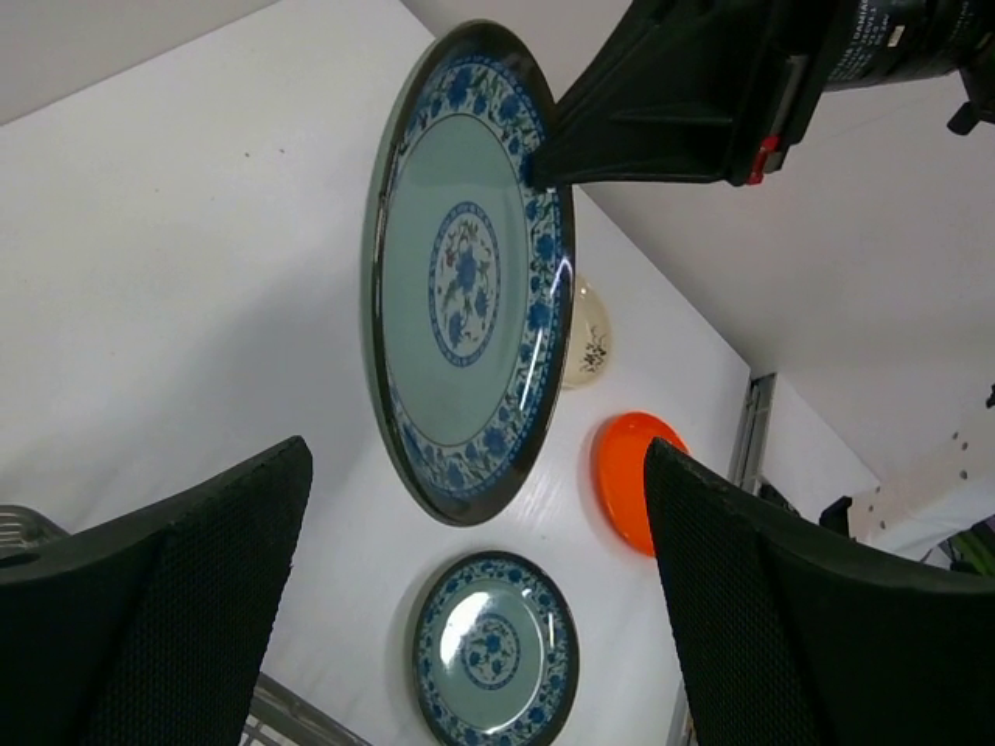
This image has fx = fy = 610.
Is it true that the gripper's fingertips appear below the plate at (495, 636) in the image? no
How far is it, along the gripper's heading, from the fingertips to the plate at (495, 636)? 63 millimetres
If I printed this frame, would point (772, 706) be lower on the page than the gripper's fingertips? yes
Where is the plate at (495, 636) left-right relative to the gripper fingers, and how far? 4 millimetres right
